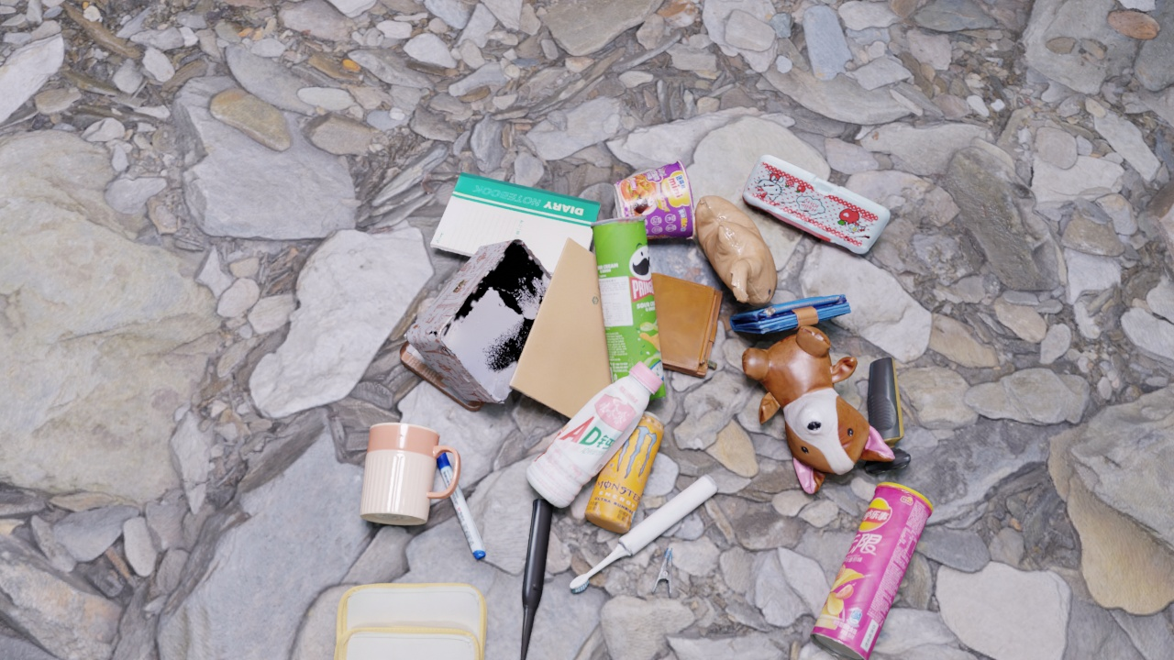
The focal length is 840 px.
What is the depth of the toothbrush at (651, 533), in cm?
102.2
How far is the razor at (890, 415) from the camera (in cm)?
110.8
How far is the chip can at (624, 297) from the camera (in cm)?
106.9
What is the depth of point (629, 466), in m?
1.01
